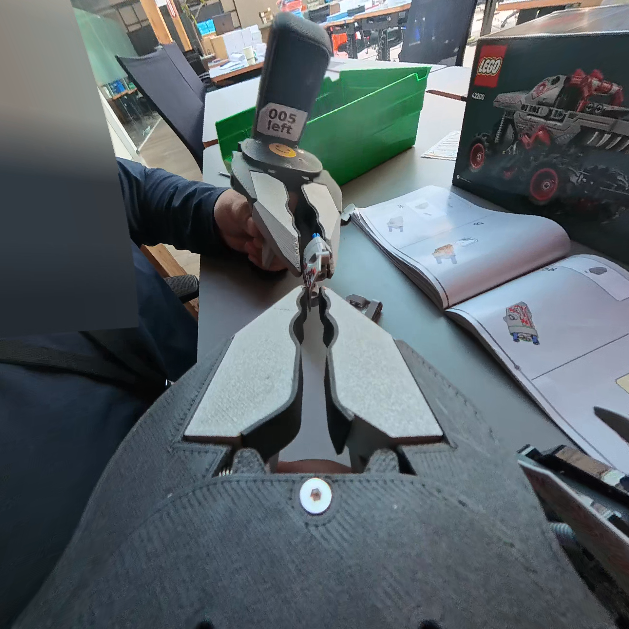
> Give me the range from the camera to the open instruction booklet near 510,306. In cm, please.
around 20.2cm
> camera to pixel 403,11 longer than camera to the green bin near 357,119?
yes
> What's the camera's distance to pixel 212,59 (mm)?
around 3390mm
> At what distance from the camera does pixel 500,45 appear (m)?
around 0.239m
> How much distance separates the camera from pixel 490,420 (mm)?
around 169mm
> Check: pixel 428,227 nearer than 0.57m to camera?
yes
